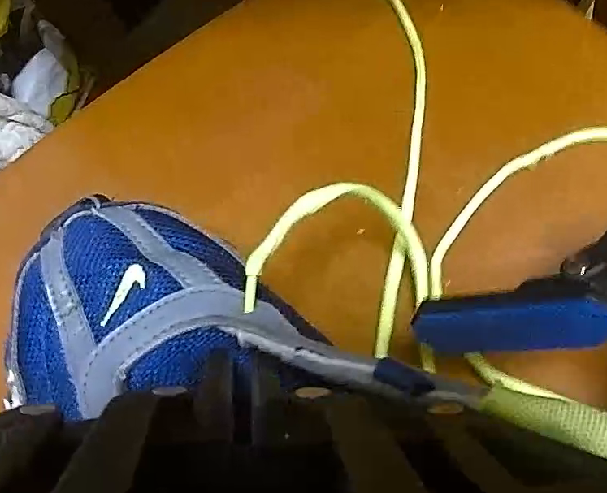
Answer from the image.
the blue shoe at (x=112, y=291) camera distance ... 17.1 cm
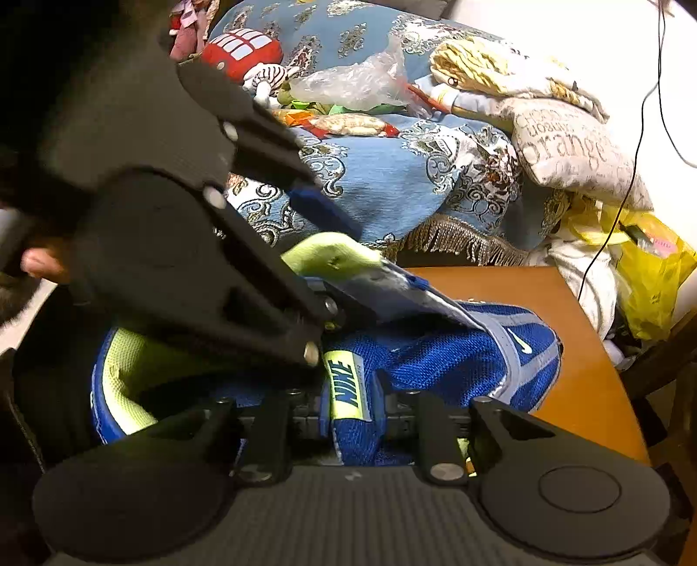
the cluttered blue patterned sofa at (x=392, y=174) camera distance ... 31.7 cm
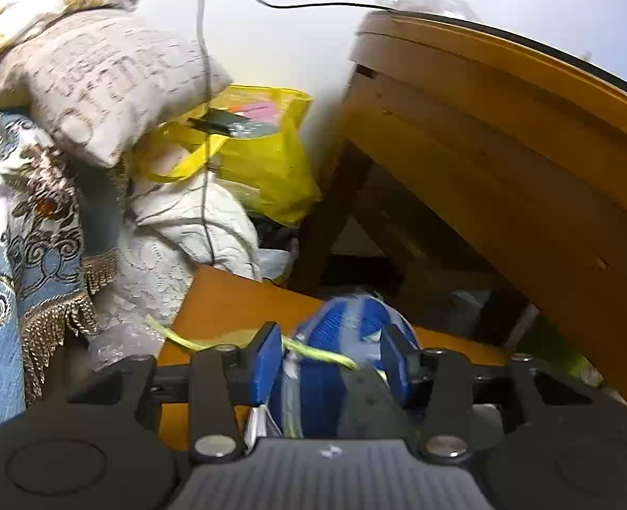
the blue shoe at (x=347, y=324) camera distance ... 22.6 cm
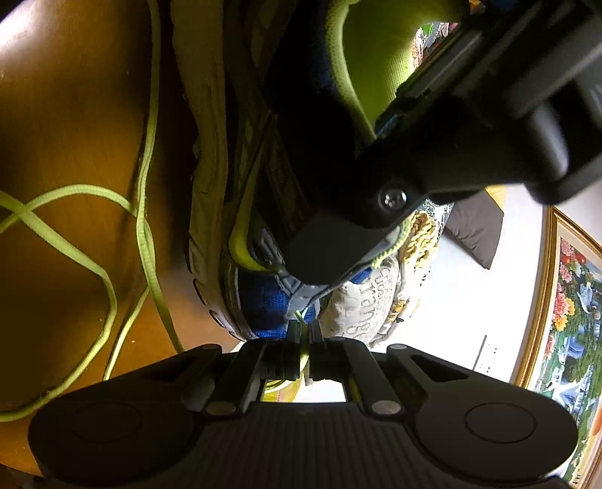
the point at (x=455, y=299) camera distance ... 241.3 cm
